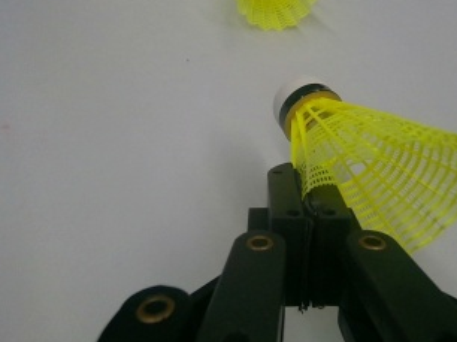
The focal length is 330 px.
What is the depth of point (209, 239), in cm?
15.2
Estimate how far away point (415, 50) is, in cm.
25.8
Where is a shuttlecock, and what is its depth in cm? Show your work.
Location: (274, 8)
Opposite edges: (238, 9), (309, 9)
Size in pixels = 309 − 238 = 71 px
Actual size ≈ 5.6 cm
Depth = focal length × actual size / size in pixels = 330 × 5.6 / 71 = 26.0 cm
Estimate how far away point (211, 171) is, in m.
0.173
